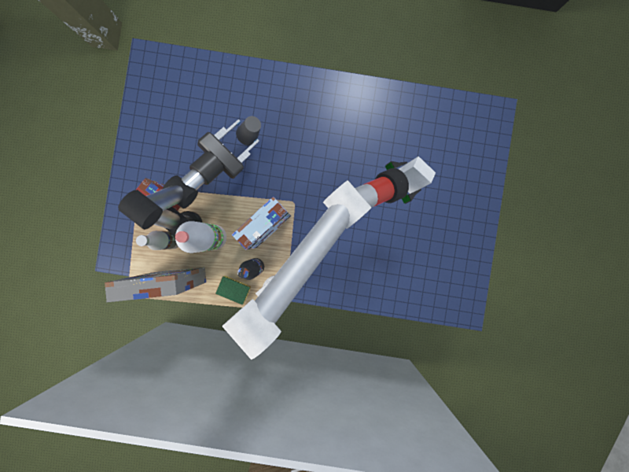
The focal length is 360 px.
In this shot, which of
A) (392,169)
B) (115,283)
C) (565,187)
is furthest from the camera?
(565,187)

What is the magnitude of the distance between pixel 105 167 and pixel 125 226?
982 mm

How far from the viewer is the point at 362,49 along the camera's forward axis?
2028 mm

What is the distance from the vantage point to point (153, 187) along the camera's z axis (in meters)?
1.06

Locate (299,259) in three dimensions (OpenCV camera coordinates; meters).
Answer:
(-0.029, 0.045, 0.714)

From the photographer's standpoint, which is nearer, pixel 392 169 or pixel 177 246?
pixel 392 169

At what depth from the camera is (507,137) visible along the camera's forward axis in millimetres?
1258

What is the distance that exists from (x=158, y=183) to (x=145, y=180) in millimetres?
69

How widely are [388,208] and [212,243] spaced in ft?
1.95

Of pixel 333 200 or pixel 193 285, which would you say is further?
pixel 193 285

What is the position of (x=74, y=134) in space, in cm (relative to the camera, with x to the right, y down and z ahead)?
(-133.0, -55.9, 201.5)

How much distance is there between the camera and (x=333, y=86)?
1.25 meters

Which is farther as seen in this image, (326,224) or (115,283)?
(115,283)

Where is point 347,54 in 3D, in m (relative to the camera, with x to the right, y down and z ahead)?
(0.186, -1.009, 2.027)

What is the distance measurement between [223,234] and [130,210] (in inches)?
15.97

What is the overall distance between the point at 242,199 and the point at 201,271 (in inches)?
10.96

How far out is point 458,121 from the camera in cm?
125.7

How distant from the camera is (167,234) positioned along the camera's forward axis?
114.1 cm

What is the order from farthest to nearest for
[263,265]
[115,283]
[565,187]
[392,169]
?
1. [565,187]
2. [263,265]
3. [115,283]
4. [392,169]

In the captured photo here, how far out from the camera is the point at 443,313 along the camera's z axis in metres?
1.25

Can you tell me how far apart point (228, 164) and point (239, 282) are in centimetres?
40.5

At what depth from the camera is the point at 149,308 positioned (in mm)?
2012

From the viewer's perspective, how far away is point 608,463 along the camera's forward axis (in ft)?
6.57
